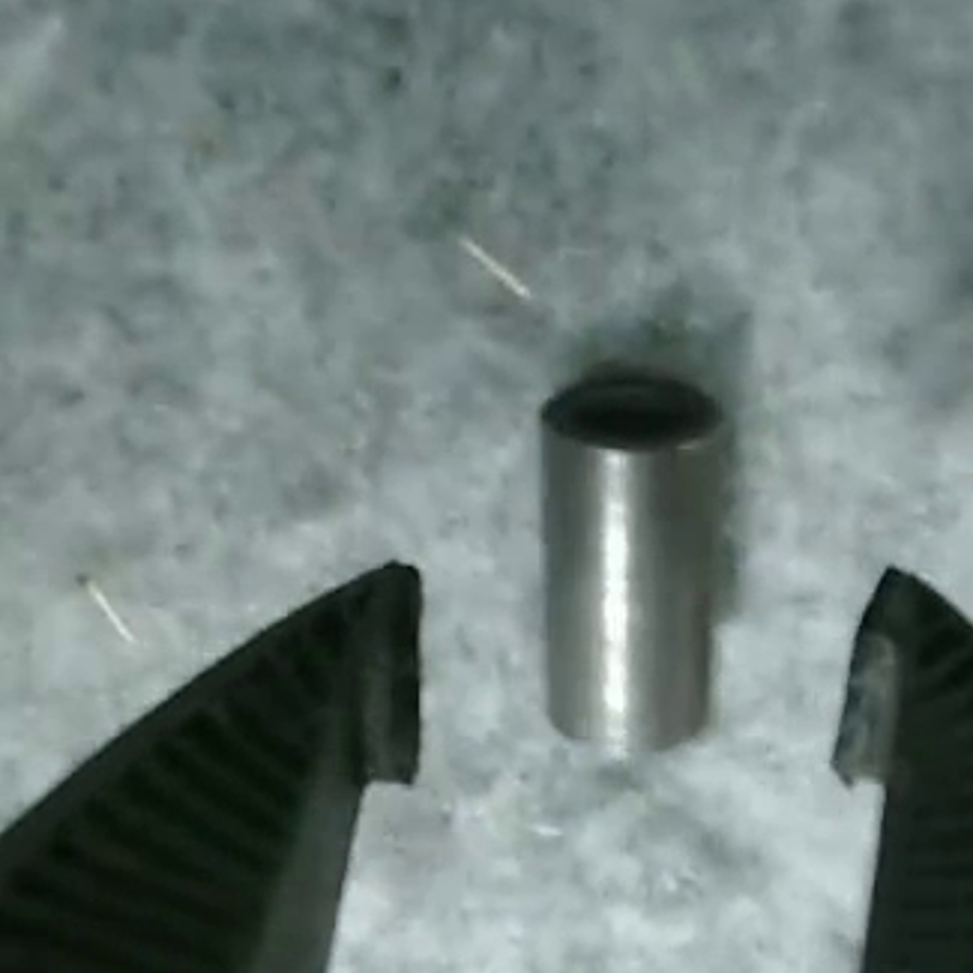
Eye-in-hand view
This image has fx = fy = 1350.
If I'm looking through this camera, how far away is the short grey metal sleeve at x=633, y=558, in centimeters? 12.9 centimeters from the camera.
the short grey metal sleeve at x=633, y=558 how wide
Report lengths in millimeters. 17 millimeters, roughly.
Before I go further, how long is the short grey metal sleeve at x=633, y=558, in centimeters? It's 3.9 centimeters long.
